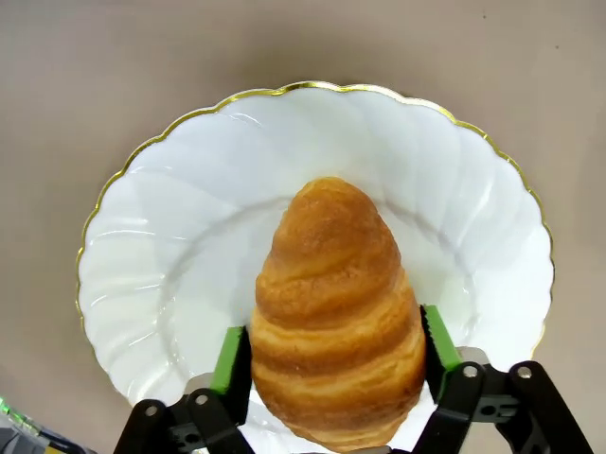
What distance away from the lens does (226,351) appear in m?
0.120

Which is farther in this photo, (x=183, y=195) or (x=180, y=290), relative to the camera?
(x=180, y=290)

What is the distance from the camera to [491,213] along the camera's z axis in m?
0.114

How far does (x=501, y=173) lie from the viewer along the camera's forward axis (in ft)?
0.346

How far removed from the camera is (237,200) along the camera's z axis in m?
0.114

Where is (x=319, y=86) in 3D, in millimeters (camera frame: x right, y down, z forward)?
(5, -43, 95)

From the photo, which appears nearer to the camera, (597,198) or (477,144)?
(477,144)

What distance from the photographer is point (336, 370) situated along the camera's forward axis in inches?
4.06

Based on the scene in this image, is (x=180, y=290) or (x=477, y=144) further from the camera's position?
(x=180, y=290)

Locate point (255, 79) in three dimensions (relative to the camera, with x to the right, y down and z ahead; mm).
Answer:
(-16, -51, 107)

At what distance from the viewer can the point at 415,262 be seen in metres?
0.127

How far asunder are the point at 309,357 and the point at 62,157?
0.126m

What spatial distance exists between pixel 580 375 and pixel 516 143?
0.674 ft

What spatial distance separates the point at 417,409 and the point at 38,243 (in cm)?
21.8

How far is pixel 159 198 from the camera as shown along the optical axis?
0.112 meters

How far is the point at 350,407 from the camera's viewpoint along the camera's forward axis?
0.103 metres

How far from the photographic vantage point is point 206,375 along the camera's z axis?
0.108m

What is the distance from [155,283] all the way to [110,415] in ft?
0.508

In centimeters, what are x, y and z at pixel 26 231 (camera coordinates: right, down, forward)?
(-13.8, 0.0, 13.3)

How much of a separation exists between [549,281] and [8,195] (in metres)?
0.260

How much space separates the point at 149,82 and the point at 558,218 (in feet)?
0.594
